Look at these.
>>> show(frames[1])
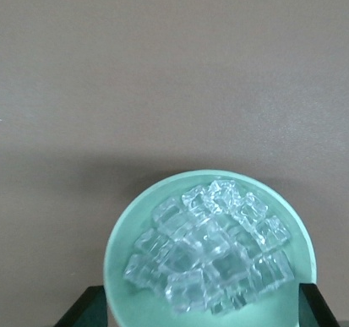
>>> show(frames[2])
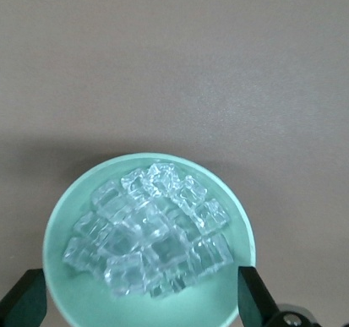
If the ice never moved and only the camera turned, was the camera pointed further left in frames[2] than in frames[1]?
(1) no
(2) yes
1
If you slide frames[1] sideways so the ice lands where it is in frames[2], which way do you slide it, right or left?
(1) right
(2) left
2
